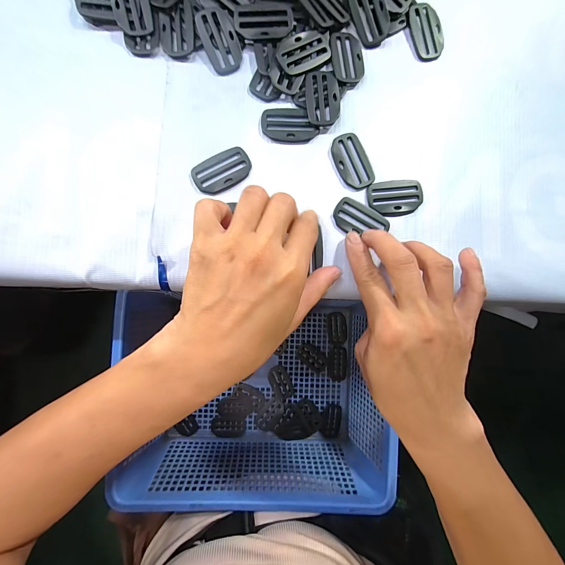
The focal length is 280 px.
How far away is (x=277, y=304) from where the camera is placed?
159 mm

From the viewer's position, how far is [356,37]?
23.8 centimetres

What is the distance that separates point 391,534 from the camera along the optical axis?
0.974 feet

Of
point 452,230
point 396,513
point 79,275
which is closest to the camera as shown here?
point 79,275

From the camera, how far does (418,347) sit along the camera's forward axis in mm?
172

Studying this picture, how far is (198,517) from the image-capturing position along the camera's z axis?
1.000ft

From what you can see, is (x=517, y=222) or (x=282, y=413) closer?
(x=517, y=222)

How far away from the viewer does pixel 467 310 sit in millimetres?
191

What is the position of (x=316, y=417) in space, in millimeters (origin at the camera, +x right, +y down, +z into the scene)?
(48, 189, 395)

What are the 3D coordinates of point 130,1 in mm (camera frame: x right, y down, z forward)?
(-118, -218, 219)

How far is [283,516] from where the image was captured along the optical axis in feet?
0.978

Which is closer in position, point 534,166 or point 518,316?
point 534,166

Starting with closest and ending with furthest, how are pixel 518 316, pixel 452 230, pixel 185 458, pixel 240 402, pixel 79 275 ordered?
pixel 79 275, pixel 452 230, pixel 185 458, pixel 240 402, pixel 518 316

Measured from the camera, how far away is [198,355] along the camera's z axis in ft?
0.511

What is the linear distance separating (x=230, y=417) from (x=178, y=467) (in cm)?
8.3

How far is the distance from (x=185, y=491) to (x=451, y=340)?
310mm

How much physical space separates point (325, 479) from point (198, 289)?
30.2 cm

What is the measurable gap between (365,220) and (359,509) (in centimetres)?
29.7

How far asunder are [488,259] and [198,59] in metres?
0.290

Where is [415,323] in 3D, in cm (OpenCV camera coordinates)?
(8.2, 2.5, 17.3)

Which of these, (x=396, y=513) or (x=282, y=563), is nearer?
(x=282, y=563)

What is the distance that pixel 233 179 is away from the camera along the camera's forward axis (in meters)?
0.220

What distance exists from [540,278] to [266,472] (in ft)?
1.128
